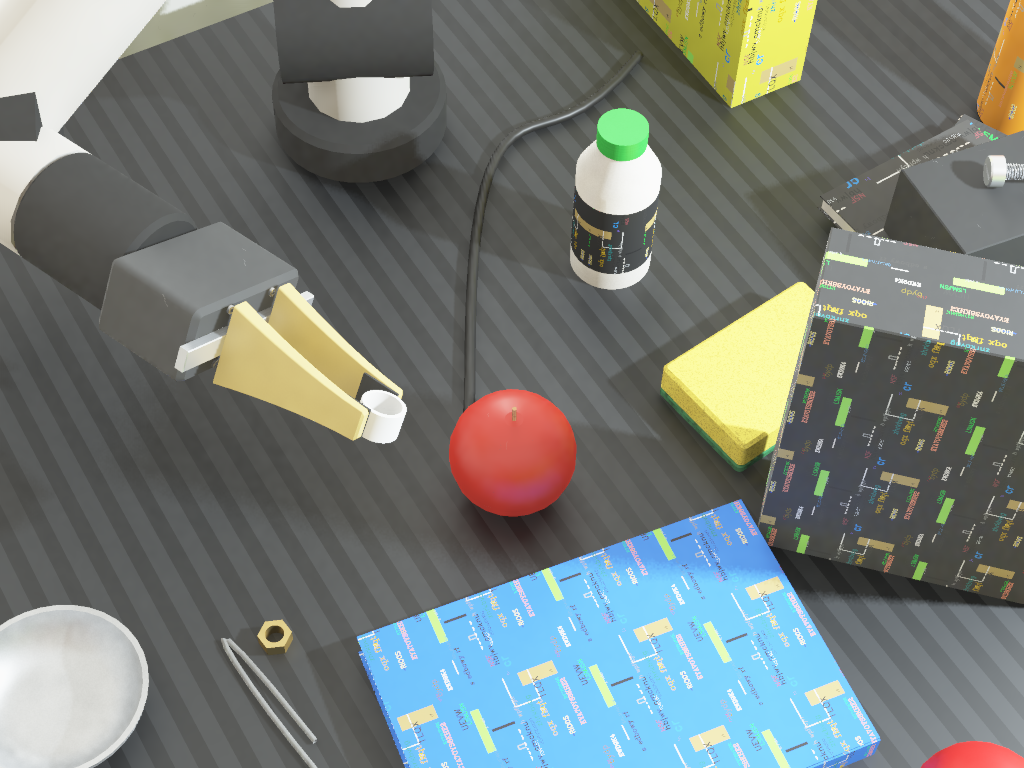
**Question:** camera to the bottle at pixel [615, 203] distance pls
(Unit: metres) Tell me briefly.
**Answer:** Around 1.008 m.

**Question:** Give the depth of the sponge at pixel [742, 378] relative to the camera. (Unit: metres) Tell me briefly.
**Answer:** That's 1.000 m.

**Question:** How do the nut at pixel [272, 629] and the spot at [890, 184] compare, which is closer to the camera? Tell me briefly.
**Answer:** Pretty sure it's the nut at pixel [272, 629].

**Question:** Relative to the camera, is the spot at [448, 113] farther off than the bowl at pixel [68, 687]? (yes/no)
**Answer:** Yes

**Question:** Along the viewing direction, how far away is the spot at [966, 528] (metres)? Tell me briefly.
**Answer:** About 0.903 m from the camera.

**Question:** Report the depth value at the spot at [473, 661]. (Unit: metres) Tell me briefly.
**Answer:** Somewhere near 0.899 m.

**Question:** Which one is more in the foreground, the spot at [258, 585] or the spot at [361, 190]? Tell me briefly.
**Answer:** That would be the spot at [258, 585].

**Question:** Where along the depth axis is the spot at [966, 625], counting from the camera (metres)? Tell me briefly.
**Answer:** The camera is 0.938 m from the spot at [966, 625].

